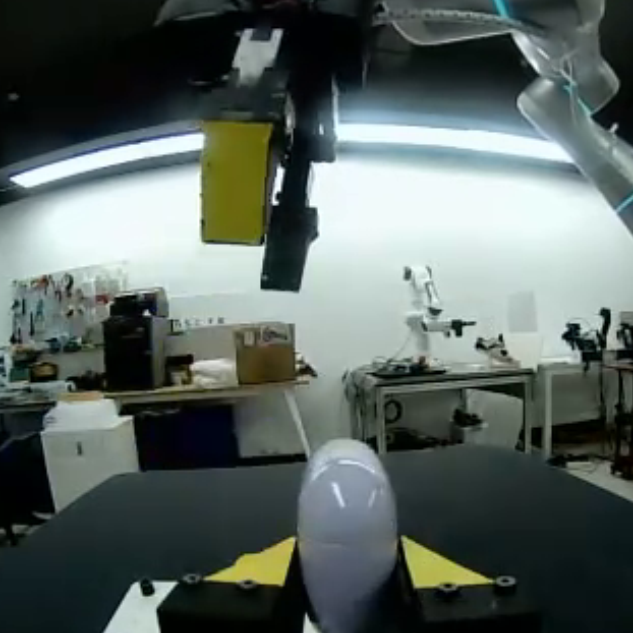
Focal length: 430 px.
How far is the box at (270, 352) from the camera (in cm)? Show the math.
Actual span: about 33.2 cm
Endpoints: (237, 355), (294, 351)
Span in pixels = sqrt((294 - 237)^2 + (355 - 351)^2) = 57 px
Distance = focal length * actual span / span in pixels = 430 * 33.2 / 57 = 250.5 cm
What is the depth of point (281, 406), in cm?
306.1
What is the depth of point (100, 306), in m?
2.85
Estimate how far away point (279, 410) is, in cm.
306.2
